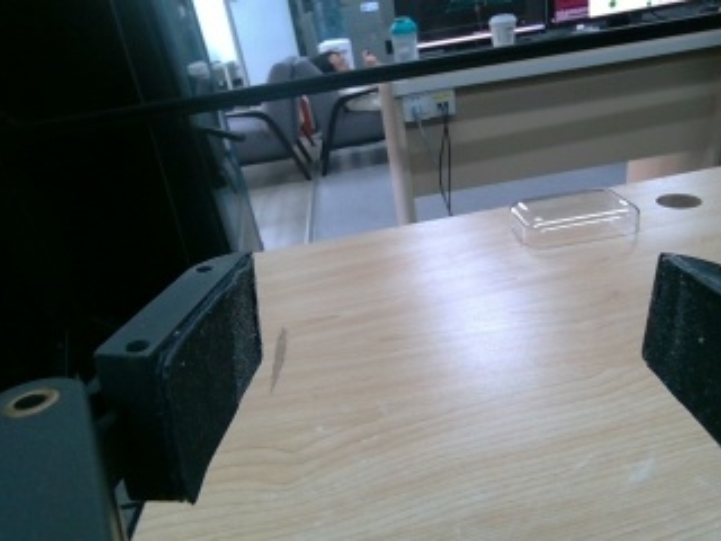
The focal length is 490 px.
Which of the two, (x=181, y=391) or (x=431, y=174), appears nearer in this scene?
(x=181, y=391)

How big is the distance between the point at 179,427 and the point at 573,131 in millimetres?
1545

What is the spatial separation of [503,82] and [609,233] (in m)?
0.948

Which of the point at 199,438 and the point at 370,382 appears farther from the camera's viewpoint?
the point at 370,382

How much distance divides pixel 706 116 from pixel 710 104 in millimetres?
33

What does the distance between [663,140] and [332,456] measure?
59.94 inches

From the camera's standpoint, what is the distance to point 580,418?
316 mm

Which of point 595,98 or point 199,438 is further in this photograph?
point 595,98

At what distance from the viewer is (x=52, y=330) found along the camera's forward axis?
3.827 feet

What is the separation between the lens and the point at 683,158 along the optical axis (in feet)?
4.734

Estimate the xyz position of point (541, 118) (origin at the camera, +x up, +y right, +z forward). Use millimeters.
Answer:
(447, 533, 1392)

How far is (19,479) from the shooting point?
0.054m

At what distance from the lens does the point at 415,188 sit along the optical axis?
4.873ft

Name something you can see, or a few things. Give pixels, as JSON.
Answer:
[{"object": "clear plastic lid", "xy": [575, 215]}]

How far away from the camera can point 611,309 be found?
0.414 meters

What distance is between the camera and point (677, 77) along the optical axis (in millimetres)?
1330

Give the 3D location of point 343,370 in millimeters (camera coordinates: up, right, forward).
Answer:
(-85, -14, 418)

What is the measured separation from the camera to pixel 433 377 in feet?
1.263
